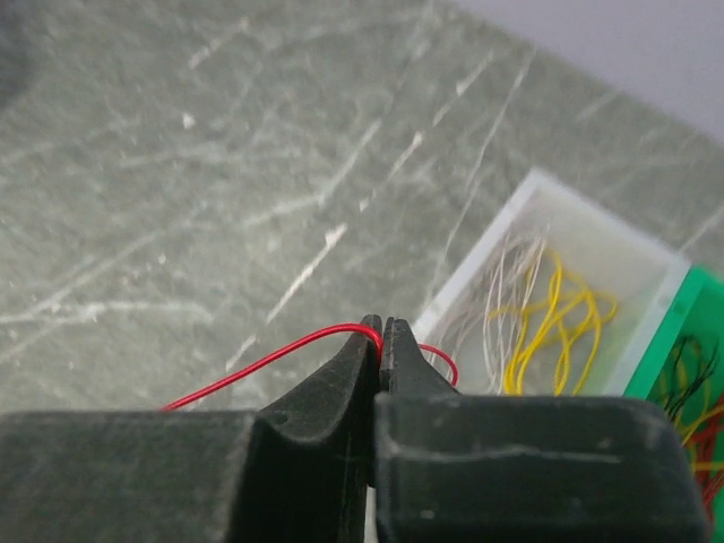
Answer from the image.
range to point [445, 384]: 0.091 m
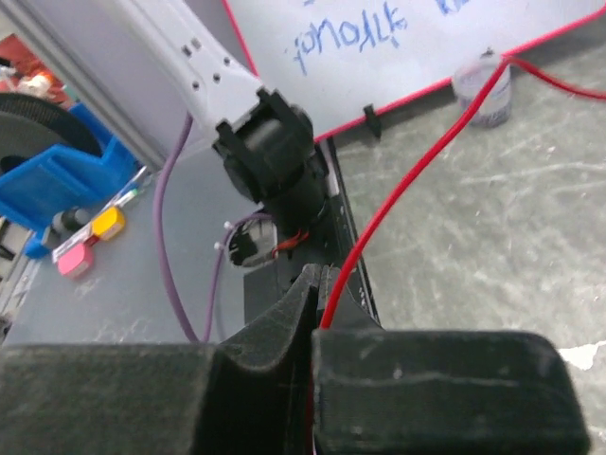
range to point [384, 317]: 0.354 m
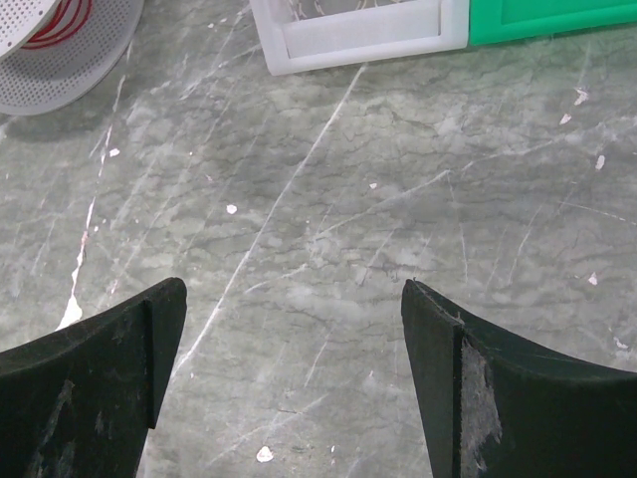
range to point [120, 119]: 0.332 m
